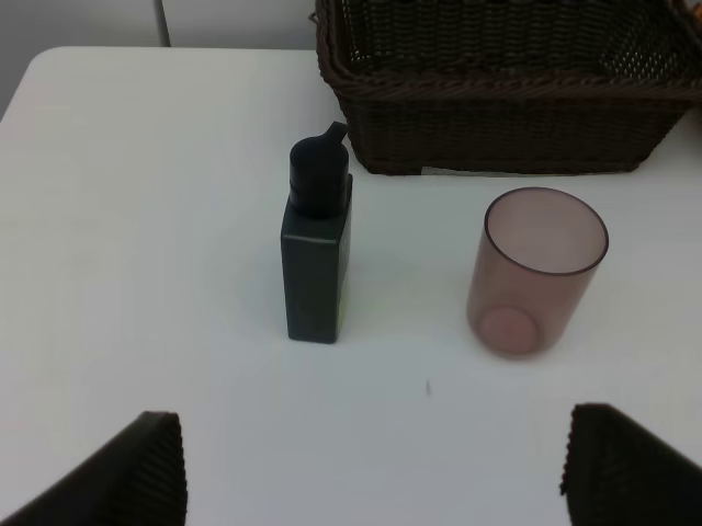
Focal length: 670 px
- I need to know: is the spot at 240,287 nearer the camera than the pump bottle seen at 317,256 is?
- Nope.
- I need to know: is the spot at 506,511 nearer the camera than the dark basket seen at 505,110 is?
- Yep.
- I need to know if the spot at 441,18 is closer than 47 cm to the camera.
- Nope.
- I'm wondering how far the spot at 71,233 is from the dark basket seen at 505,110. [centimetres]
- Approximately 33.1 cm.
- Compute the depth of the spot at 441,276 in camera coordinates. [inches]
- Approximately 18.9 in.
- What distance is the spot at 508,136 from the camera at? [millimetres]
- Approximately 509 mm.
